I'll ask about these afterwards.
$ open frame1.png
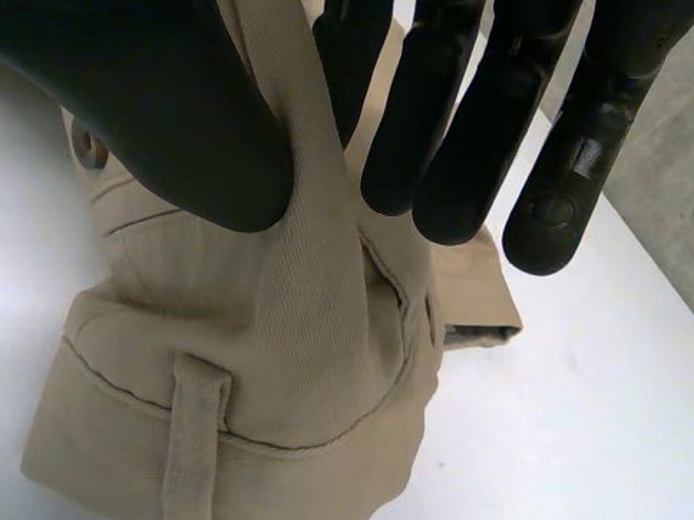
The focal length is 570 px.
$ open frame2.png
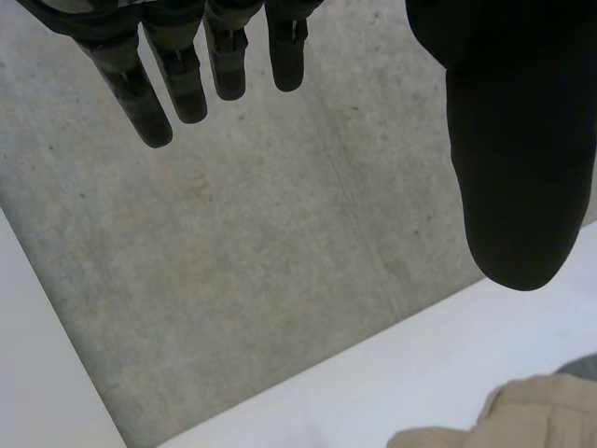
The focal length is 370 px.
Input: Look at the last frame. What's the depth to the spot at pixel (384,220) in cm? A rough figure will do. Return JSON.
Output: {"answer_cm": 73}
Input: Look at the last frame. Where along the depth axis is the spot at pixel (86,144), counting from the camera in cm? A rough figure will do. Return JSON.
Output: {"answer_cm": 63}
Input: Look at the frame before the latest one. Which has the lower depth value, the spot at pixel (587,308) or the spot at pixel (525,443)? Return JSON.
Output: {"answer": "spot at pixel (525,443)"}
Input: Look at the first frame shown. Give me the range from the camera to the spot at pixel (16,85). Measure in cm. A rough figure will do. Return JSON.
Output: {"answer_cm": 25}
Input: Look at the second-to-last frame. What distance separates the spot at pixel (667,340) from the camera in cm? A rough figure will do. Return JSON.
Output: {"answer_cm": 54}
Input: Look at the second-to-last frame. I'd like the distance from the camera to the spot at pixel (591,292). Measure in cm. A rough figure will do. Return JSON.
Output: {"answer_cm": 49}
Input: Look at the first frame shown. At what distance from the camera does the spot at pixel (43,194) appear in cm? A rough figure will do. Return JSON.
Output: {"answer_cm": 22}
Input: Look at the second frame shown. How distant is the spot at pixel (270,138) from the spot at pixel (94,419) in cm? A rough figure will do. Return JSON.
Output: {"answer_cm": 57}
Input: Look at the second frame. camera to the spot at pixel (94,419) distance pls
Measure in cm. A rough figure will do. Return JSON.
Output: {"answer_cm": 60}
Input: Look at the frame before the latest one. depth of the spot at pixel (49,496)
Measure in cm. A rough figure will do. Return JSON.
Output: {"answer_cm": 17}
